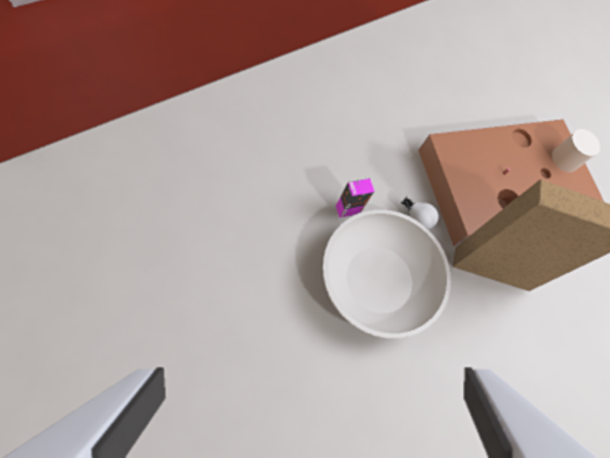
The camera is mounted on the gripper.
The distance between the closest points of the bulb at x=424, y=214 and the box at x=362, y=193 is 4.1 centimeters.
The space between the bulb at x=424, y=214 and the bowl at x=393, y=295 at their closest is 1.2 centimeters.
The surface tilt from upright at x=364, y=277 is 90 degrees.
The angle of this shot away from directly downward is 24 degrees.
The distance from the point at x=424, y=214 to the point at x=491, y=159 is 10.6 centimeters.
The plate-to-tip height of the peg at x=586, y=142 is 3.7 centimeters.
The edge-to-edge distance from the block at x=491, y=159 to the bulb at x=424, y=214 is 1.4 centimeters.
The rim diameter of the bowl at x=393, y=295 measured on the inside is 11.4 centimeters.
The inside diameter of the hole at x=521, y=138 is 2.5 centimeters.
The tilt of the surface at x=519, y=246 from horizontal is 90 degrees.
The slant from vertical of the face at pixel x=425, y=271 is 51 degrees.
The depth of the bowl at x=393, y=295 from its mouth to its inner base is 2.8 centimeters.
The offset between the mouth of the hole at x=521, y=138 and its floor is 0.7 centimeters.
